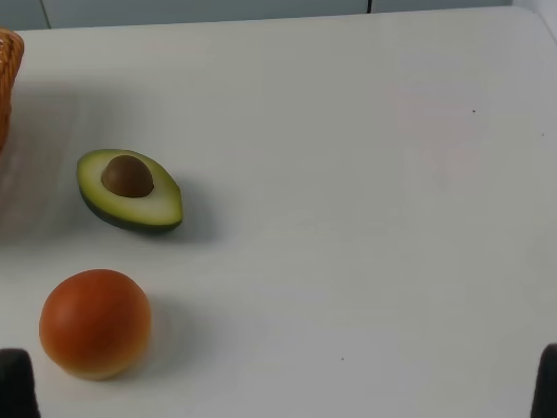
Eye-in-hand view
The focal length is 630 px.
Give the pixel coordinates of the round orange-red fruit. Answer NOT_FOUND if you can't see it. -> 95,322
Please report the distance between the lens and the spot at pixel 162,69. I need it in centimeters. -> ~62.1 cm
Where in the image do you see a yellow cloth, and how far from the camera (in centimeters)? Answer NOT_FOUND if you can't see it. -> NOT_FOUND
